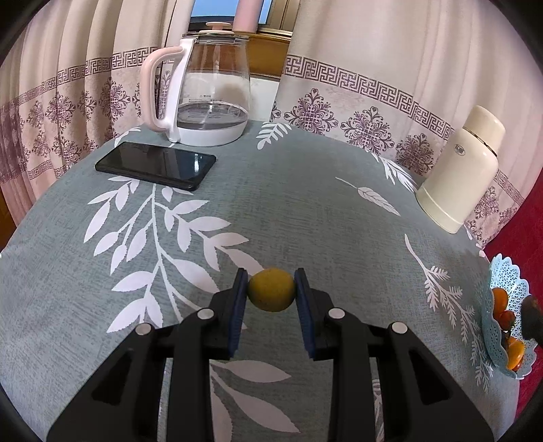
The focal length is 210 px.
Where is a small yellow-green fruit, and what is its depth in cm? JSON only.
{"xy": [271, 289], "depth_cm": 10.9}
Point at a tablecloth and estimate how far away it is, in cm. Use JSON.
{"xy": [288, 211], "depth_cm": 22.7}
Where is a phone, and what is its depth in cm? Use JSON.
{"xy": [156, 165], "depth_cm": 22.9}
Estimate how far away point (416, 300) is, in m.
0.17
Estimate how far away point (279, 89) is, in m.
0.40
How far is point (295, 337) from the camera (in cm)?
13.2
